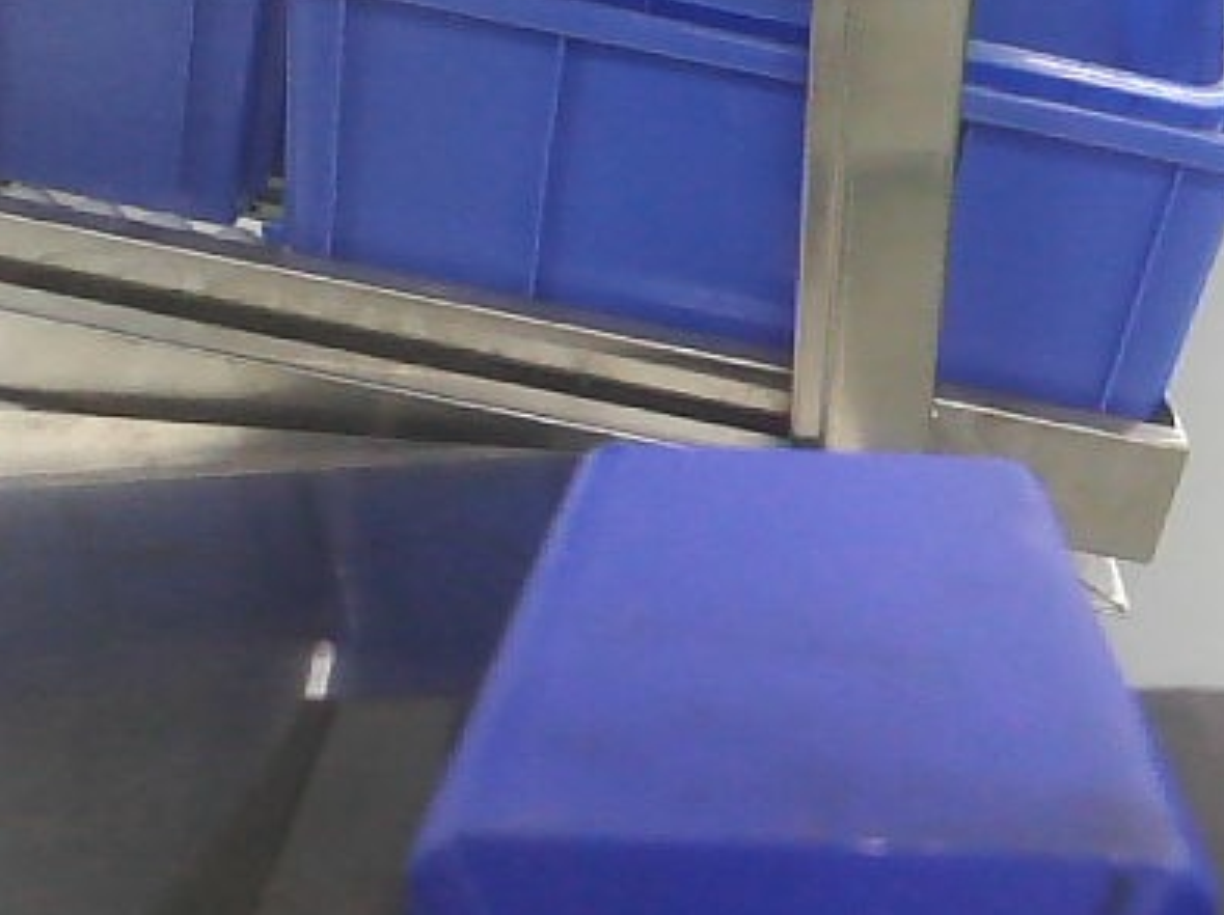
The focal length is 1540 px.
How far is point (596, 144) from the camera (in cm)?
70.8
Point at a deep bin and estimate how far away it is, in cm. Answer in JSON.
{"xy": [499, 135], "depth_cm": 70.7}
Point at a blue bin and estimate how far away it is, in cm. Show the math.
Pixel: (811, 872)
Endpoints: (431, 812), (1181, 812)
Span in the image = 1181 - 431 = 750 px
True span ≈ 3.8 cm
Depth = focal length · true span / span in the image = 1540 · 3.8 / 750 = 7.8 cm
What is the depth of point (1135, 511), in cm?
77.3
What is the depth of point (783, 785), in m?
0.079
